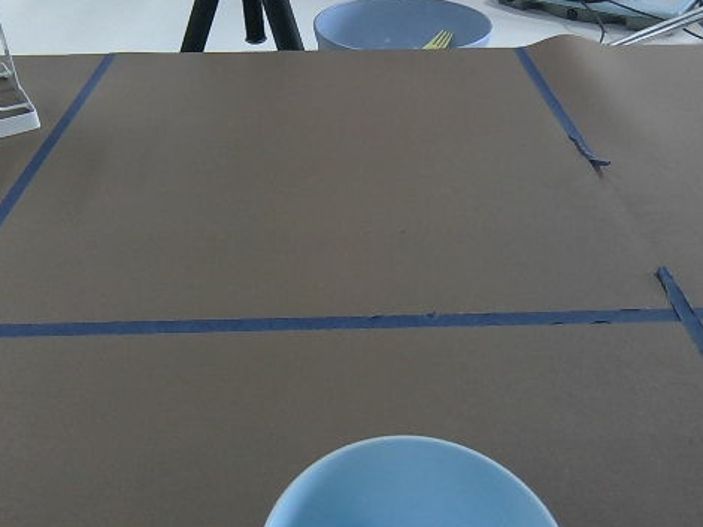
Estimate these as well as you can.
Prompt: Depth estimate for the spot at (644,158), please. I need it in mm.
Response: 504

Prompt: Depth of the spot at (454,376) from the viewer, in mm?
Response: 334

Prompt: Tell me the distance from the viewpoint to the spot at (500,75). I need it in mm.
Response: 629

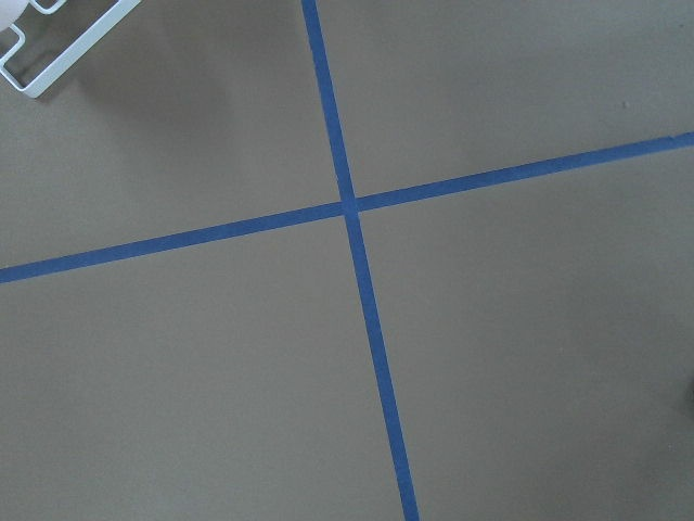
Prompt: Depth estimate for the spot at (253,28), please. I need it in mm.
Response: 357

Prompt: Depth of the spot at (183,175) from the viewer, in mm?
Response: 355

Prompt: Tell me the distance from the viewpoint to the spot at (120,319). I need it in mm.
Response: 353

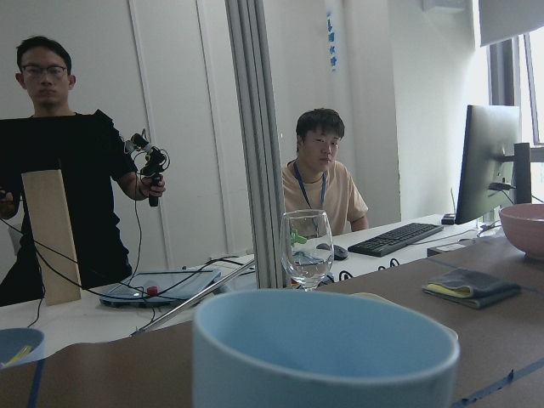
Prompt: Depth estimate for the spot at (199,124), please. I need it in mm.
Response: 2572

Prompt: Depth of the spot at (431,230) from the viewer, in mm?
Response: 1533

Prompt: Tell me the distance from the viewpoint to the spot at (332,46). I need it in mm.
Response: 2724

